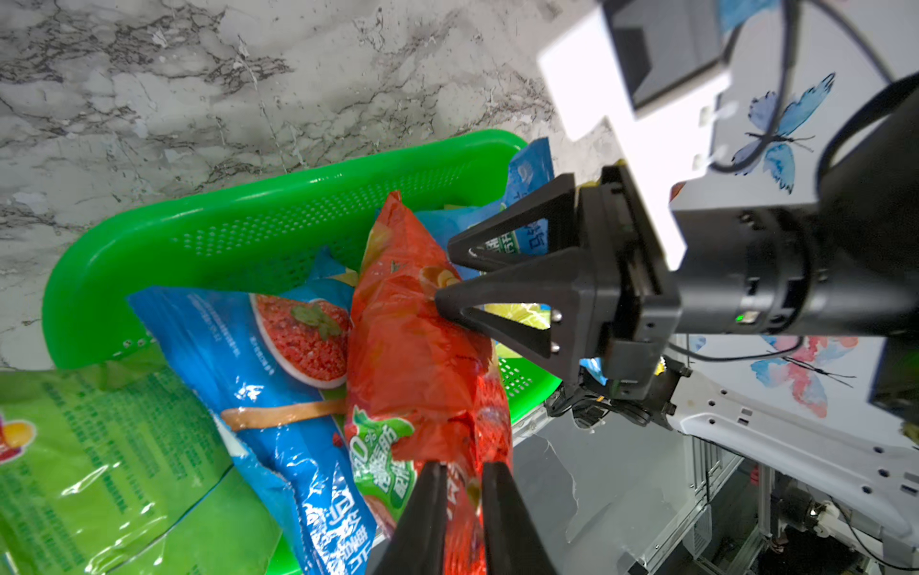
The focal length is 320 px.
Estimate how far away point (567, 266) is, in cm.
12.5
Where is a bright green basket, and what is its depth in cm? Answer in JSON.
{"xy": [240, 238], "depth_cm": 23.7}
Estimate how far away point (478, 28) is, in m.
0.376
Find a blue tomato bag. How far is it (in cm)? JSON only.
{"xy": [253, 350], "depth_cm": 13.3}
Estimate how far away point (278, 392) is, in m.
0.136
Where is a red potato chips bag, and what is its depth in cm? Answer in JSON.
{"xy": [429, 410], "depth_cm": 11.6}
